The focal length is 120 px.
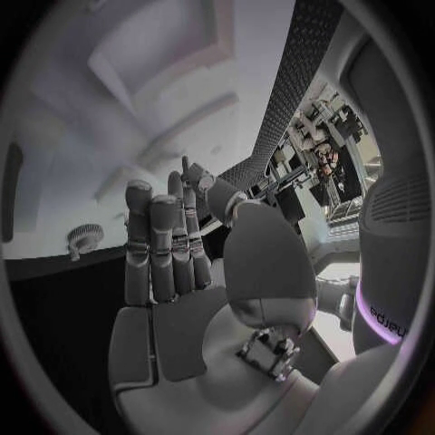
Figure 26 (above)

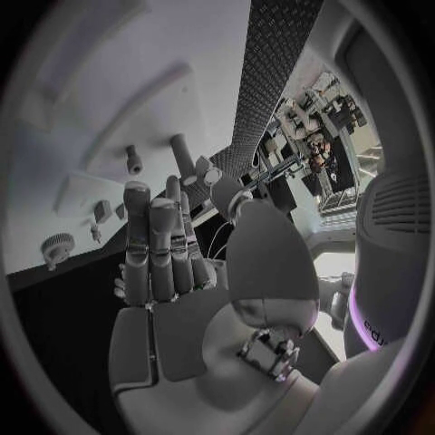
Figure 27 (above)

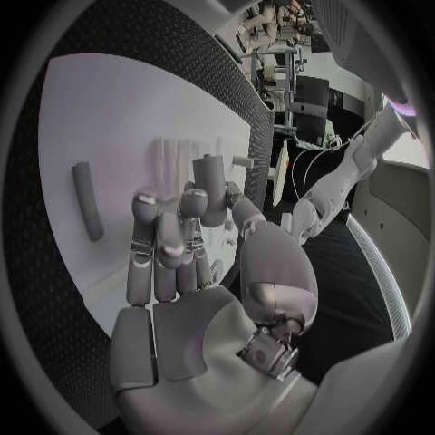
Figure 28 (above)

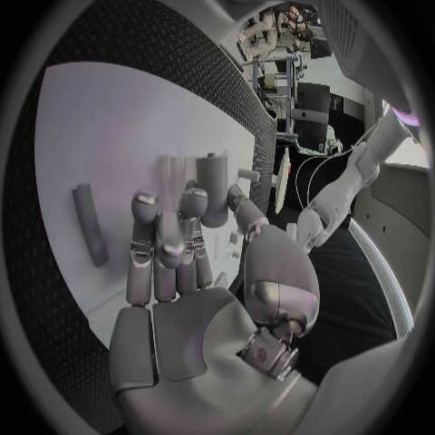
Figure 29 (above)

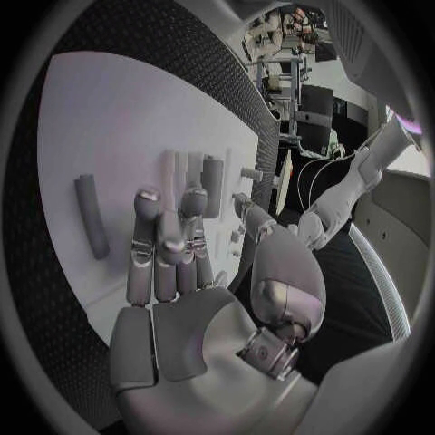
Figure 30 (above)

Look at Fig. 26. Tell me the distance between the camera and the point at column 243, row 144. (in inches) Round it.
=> 7 inches
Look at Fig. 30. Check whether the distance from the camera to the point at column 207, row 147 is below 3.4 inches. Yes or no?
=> No
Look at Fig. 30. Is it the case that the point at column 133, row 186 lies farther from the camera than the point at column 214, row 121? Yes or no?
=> No
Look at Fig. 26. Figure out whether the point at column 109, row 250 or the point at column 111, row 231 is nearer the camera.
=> The point at column 111, row 231
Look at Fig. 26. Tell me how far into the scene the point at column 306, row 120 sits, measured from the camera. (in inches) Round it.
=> 57 inches
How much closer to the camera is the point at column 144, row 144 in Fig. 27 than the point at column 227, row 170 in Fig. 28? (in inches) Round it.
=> 5 inches
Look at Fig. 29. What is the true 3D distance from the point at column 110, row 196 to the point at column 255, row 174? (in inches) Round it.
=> 9 inches
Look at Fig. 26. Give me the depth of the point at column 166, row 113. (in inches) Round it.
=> 3 inches
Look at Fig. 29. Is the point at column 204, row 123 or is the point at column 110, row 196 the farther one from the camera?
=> The point at column 204, row 123
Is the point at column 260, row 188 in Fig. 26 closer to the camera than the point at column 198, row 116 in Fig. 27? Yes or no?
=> No
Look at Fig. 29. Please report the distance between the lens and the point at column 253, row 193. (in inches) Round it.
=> 15 inches
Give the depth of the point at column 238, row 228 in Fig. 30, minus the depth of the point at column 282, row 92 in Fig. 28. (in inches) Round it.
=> -30 inches
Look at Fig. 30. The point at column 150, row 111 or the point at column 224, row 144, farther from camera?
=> The point at column 224, row 144
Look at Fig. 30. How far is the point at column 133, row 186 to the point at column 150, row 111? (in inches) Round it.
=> 2 inches
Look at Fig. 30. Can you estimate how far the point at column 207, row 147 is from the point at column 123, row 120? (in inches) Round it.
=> 4 inches
